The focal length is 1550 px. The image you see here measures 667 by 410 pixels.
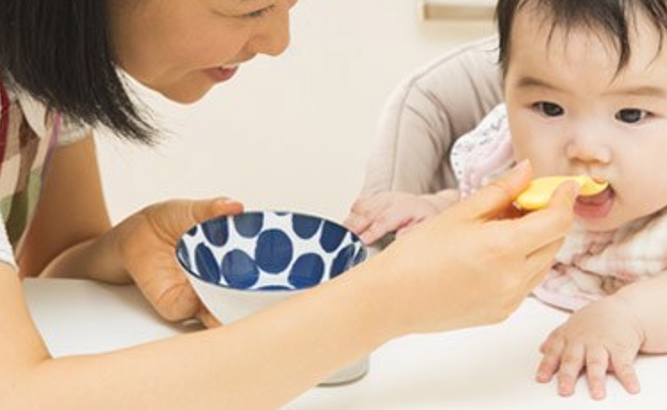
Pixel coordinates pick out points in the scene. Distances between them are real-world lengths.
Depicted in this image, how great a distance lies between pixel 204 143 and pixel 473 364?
1.06 m

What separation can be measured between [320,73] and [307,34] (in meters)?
0.06

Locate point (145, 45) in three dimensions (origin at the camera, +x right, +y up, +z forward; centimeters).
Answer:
(-14, 12, 114)

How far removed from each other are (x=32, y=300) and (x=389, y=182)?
41 cm

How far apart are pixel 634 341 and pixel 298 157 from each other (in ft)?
3.44

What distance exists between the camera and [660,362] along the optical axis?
1.10 m

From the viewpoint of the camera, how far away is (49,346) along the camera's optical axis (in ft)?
3.70

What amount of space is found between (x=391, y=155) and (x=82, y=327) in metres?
0.43

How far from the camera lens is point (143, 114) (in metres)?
1.30

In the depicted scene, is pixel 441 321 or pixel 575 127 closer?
pixel 441 321

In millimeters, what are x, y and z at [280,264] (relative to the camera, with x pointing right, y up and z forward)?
(-40, -45, 1178)

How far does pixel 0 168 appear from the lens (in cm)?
121

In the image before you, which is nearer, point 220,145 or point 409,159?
point 409,159

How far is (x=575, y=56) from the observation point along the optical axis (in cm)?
119

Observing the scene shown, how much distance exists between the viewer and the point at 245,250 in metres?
1.18

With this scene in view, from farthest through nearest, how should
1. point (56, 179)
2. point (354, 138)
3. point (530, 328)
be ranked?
1. point (354, 138)
2. point (56, 179)
3. point (530, 328)

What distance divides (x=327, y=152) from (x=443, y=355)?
39.2 inches

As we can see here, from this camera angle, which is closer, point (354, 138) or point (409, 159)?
point (409, 159)

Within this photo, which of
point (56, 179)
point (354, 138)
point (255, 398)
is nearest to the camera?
point (255, 398)

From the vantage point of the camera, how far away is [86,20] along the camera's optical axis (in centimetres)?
107

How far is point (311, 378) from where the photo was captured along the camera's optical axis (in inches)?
38.7

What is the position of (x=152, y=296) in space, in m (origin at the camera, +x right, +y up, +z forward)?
(-0.14, -0.07, 1.17)

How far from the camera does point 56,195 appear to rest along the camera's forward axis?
143 centimetres
